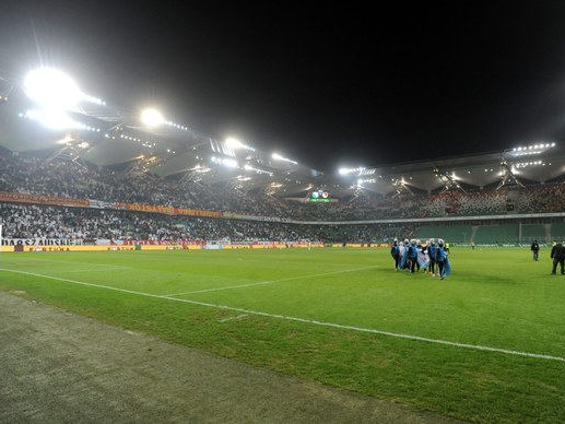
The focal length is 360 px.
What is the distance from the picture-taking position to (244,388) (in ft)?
13.8

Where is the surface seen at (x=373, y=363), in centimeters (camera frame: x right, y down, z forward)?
(127, 212, 506)

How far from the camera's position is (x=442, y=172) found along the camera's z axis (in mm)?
73618

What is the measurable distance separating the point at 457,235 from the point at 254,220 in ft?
140

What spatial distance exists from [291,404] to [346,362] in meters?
1.57

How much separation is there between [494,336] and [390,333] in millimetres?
1850

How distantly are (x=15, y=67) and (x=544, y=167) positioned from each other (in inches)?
3216

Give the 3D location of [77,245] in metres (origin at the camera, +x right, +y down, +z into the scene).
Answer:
(-24.18, 3.92, 42.41)

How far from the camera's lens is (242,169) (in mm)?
72284

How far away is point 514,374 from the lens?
4.67 metres

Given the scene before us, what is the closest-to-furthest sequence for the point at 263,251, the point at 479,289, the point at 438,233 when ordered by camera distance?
the point at 479,289 < the point at 263,251 < the point at 438,233

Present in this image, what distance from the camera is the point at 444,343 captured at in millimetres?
6014

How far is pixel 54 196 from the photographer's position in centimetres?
4652

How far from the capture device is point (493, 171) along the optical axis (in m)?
72.5

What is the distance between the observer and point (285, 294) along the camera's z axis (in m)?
11.5

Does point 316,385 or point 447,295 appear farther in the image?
point 447,295

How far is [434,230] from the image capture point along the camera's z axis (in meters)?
79.1

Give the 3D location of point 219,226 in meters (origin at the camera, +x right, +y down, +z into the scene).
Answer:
(-12.14, 2.82, 68.96)

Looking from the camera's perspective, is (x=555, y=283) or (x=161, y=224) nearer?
(x=555, y=283)

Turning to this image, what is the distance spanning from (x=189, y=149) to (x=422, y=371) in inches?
2121

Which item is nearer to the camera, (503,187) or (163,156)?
(163,156)

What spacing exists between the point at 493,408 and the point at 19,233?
48319mm

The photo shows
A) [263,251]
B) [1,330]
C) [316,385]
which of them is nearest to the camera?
[316,385]
